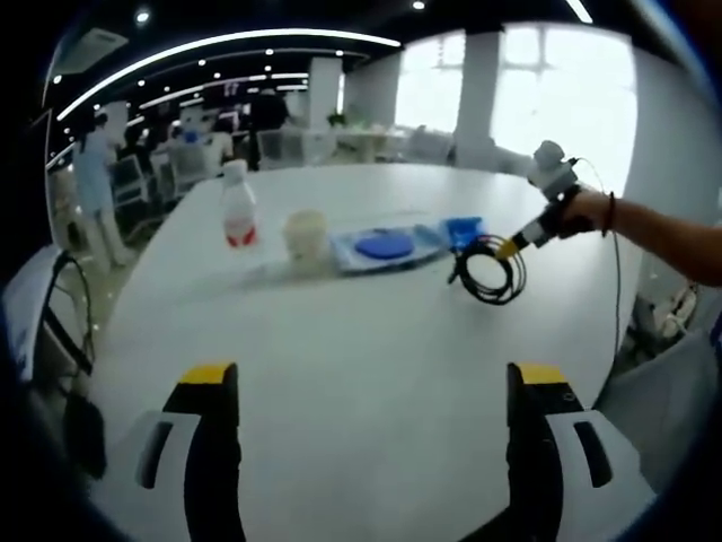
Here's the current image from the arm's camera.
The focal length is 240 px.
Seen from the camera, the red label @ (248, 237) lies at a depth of 29 cm.
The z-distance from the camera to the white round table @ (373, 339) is 27 cm.
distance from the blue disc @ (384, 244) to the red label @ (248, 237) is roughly 23 cm
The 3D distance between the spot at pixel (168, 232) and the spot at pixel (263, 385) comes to 51 cm.
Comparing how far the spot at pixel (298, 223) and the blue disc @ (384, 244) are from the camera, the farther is the blue disc @ (384, 244).
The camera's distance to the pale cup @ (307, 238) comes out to 31 cm.
